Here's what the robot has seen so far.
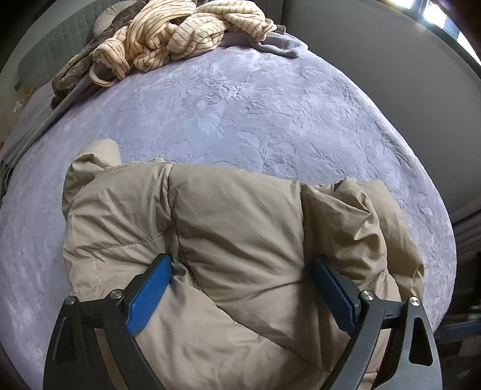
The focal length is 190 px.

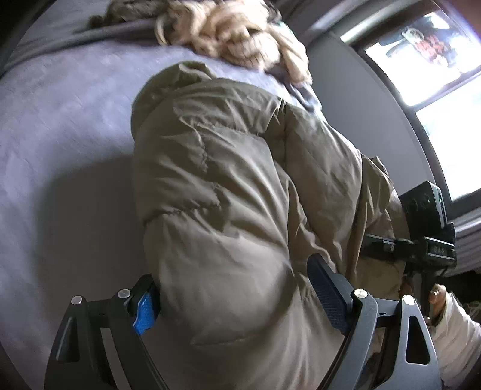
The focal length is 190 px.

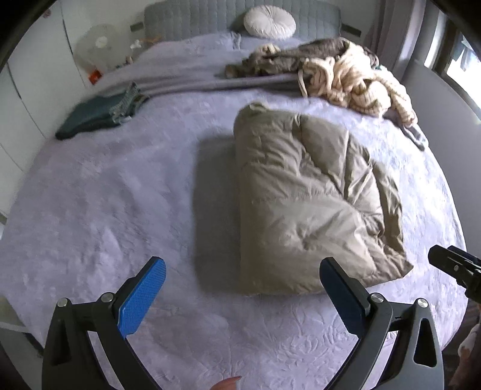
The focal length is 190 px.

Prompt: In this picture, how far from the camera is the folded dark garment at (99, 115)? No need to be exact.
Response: 44 cm

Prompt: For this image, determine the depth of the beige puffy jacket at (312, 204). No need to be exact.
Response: 23 cm

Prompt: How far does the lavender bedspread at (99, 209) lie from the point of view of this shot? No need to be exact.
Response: 32 cm

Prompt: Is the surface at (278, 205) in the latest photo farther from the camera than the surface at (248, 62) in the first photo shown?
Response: No

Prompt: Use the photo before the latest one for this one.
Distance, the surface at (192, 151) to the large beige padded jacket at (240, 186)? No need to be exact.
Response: 3 cm

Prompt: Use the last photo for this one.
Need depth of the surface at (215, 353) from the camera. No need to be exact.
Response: 20 cm

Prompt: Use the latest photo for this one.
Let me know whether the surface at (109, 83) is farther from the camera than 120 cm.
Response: No

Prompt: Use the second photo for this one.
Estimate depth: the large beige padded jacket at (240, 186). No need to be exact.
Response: 9 cm

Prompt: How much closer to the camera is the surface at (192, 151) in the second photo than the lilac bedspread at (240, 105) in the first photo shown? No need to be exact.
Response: 17 cm

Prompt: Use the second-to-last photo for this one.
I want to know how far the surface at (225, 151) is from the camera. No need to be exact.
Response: 9 cm

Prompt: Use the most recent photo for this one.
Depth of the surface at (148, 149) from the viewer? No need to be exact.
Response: 40 cm

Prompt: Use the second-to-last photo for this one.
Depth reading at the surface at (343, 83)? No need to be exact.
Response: 87 cm

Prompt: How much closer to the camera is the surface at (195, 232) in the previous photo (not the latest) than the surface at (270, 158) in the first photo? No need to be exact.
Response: 15 cm

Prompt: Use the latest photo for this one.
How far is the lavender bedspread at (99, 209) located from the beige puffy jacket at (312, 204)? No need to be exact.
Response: 41 cm

